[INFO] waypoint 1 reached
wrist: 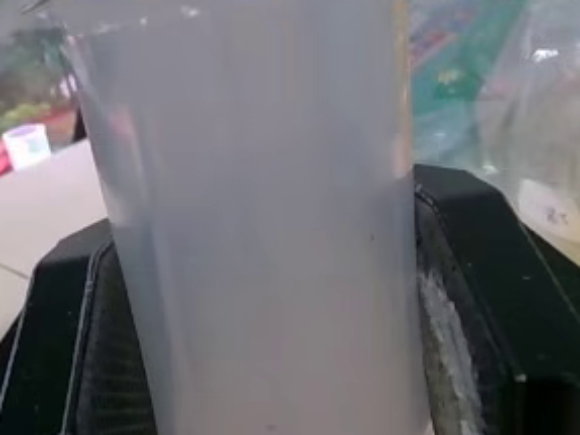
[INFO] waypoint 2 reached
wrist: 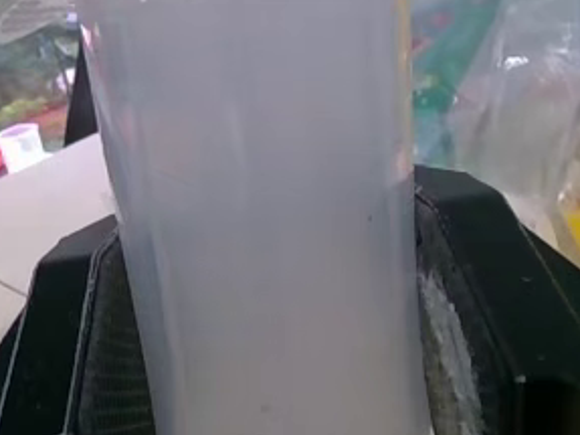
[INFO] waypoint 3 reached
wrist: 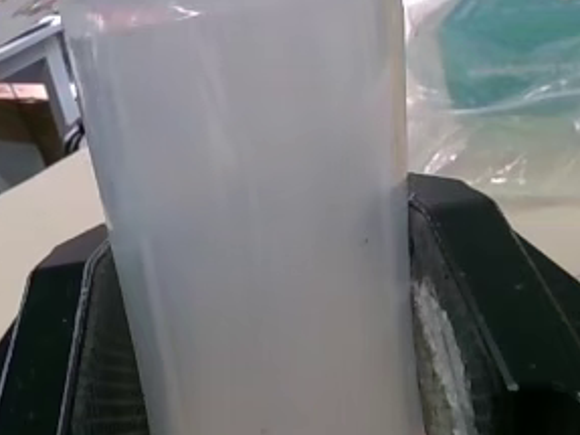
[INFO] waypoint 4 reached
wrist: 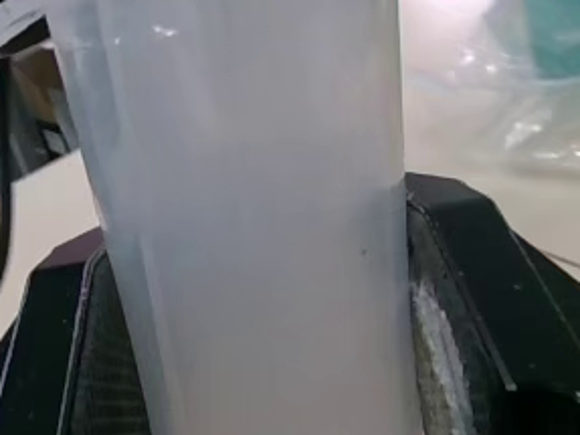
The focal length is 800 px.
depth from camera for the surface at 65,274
7.7 cm.
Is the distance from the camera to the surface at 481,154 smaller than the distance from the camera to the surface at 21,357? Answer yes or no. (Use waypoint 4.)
No.
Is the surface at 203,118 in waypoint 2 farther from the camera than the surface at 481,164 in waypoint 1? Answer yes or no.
No.
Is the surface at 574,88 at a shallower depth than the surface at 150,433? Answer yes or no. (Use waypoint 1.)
No.
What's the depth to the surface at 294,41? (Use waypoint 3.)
7.2 cm.
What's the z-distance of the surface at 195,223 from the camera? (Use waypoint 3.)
7.6 cm.
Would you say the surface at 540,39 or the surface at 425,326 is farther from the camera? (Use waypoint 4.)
The surface at 540,39.
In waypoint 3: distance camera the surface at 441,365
7.7 cm.
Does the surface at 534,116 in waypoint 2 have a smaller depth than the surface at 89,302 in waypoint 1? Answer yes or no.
No.
